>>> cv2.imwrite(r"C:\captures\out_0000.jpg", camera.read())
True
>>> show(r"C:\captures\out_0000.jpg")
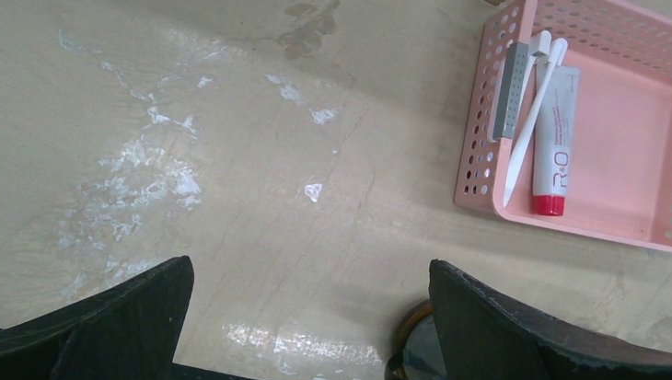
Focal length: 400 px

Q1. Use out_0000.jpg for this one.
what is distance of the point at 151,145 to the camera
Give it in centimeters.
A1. 33.0 cm

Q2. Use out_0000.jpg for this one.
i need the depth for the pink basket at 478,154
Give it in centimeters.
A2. 37.2 cm

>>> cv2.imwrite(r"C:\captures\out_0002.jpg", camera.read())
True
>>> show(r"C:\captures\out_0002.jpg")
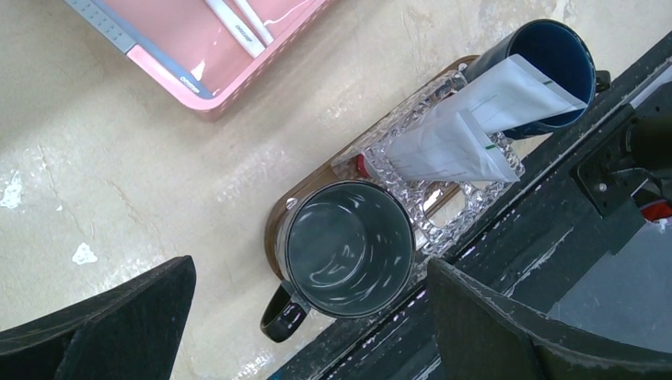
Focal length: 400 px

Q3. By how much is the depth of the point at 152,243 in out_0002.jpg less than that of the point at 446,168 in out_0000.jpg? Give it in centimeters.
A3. 7.4 cm

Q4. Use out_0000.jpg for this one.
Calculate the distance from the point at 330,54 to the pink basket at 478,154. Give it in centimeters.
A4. 16.6 cm

